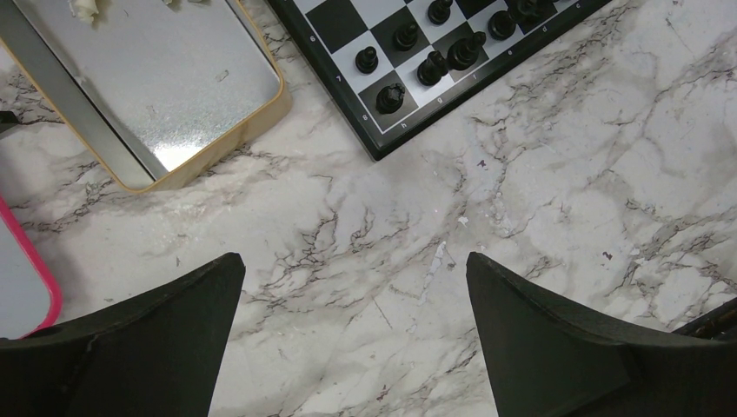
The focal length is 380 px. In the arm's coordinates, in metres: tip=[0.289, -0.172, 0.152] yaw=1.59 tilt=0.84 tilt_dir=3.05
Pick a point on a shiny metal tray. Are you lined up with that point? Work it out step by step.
Shiny metal tray: pixel (167, 65)
Spot straight below the gripper: (338, 230)
Offset right in the image ≈ -0.119 m
Offset up in the image ≈ 0.116 m
Image right, in the arm's axes = (cos(yaw), sin(yaw)) = (cos(1.59), sin(1.59)) = (-0.019, 1.000)
Image up, in the arm's axes = (-sin(yaw), cos(yaw)) = (-1.000, -0.019)
Move = offset right × image right + offset up × image up = -0.119 × (-0.019, 1.000) + 0.116 × (-1.000, -0.019) = (-0.114, -0.121) m
Target = tip + move = (0.289, -0.172) + (-0.114, -0.121) = (0.175, -0.293) m
Length of the move = √((-0.114)² + (-0.121)²) = 0.166 m
Lined up (within 0.02 m)? 0.166 ≥ 0.02, so no
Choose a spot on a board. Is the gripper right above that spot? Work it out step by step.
Board: pixel (334, 26)
Spot straight below the gripper: (338, 230)
Offset right in the image ≈ -0.003 m
Offset up in the image ≈ 0.142 m
Image right, in the arm's axes = (cos(yaw), sin(yaw)) = (cos(1.59), sin(1.59)) = (-0.019, 1.000)
Image up, in the arm's axes = (-sin(yaw), cos(yaw)) = (-1.000, -0.019)
Move = offset right × image right + offset up × image up = -0.003 × (-0.019, 1.000) + 0.142 × (-1.000, -0.019) = (-0.142, -0.006) m
Target = tip + move = (0.289, -0.172) + (-0.142, -0.006) = (0.147, -0.178) m
Length of the move = √((-0.142)² + (-0.006)²) = 0.142 m
Lined up (within 0.02 m)? 0.142 ≥ 0.02, so no
